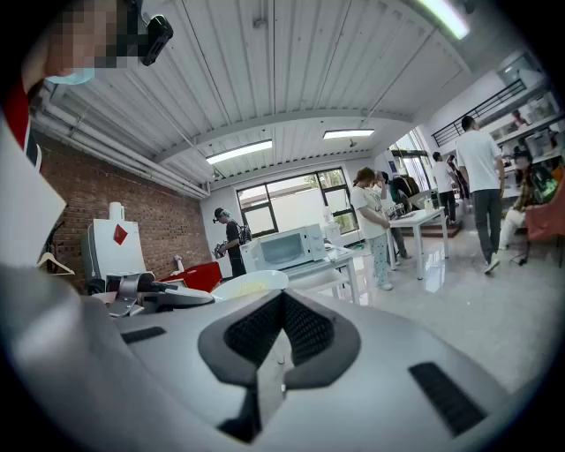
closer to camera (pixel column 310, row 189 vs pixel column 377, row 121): pixel column 377, row 121
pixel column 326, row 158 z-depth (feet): 12.0
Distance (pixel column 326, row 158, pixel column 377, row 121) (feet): 5.6
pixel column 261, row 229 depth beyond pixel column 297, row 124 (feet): 5.6
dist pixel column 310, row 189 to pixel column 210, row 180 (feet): 9.6
